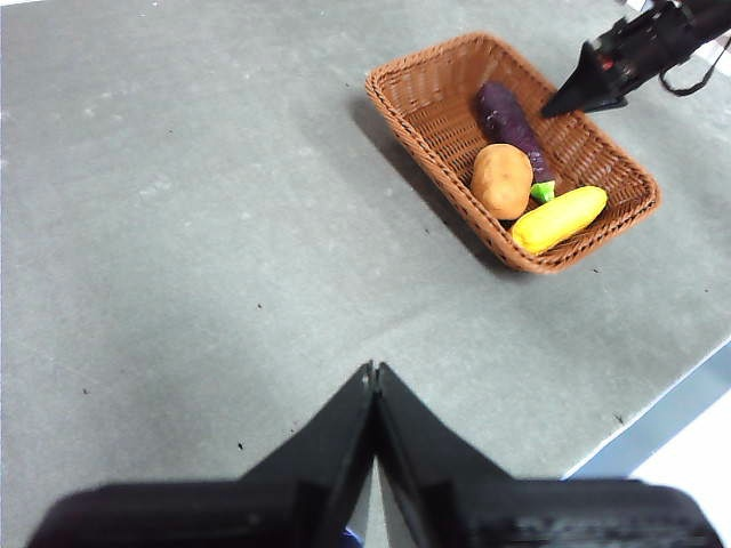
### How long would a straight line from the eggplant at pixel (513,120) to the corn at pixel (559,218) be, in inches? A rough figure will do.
6 in

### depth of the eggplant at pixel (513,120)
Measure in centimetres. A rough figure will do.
58 cm

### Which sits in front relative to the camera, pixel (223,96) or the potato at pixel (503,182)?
the potato at pixel (503,182)

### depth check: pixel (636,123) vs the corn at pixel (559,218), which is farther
pixel (636,123)

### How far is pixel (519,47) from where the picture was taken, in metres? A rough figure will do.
0.77 m

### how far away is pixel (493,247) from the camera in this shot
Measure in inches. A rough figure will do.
19 in

